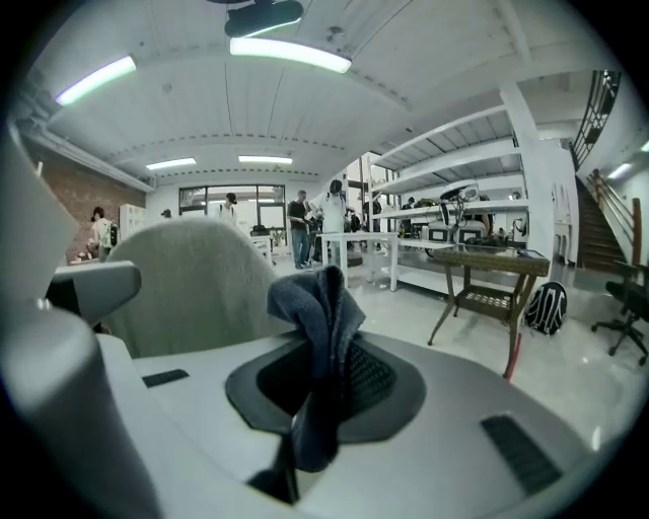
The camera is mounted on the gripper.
what is distance of the point at 244,124 to the camera
Tell me briefly.

2.15 m or so.

whether the point at 254,194 is farther from the viewer than the point at 277,145
Answer yes or no.

yes

How far is the point at 284,180 from the point at 254,194? Tell me briefly.

About 1.08 m, straight-line.

